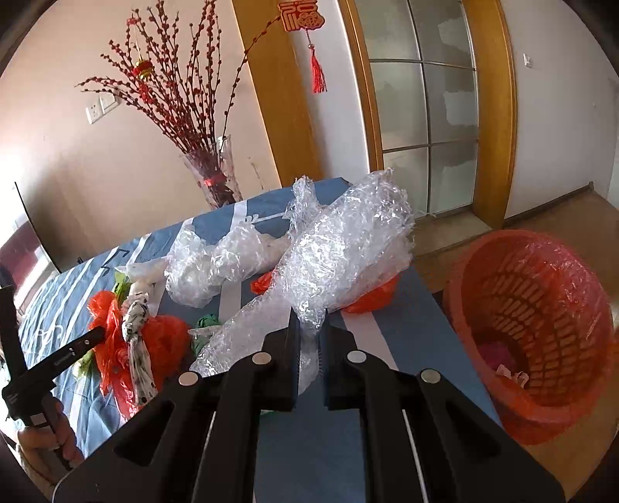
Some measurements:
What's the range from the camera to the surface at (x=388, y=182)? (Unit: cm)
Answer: Somewhere near 11.5 centimetres.
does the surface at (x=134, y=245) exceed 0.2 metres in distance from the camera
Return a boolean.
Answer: true
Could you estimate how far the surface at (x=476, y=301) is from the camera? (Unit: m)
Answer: Approximately 0.316 metres.
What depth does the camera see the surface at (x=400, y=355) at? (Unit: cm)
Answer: The surface at (x=400, y=355) sits about 17.5 centimetres away.
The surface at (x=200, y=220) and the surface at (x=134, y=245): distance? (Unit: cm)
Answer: Approximately 19.5 centimetres.
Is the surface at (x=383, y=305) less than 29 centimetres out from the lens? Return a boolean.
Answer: true
